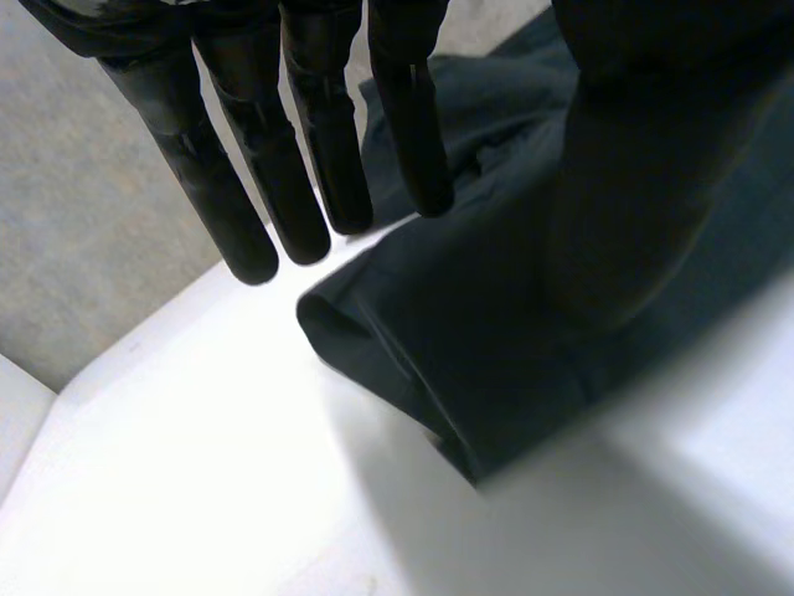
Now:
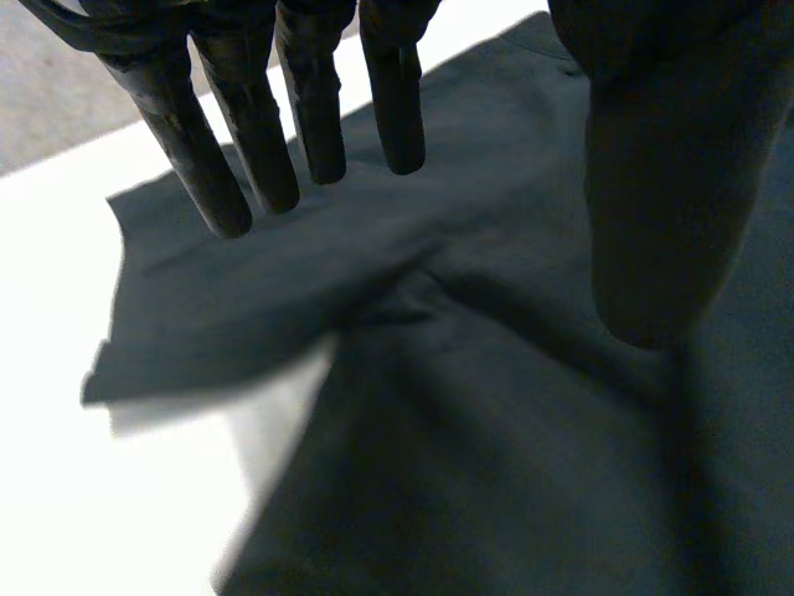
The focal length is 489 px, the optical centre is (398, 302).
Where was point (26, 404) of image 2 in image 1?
[279, 525]
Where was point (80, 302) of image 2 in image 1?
[302, 384]
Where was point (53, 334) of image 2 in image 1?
[284, 428]
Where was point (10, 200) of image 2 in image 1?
[204, 300]
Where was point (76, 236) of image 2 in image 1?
[274, 316]
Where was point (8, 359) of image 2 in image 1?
[242, 466]
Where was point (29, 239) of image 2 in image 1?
[229, 330]
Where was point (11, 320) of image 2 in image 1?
[234, 419]
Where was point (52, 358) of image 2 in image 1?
[292, 458]
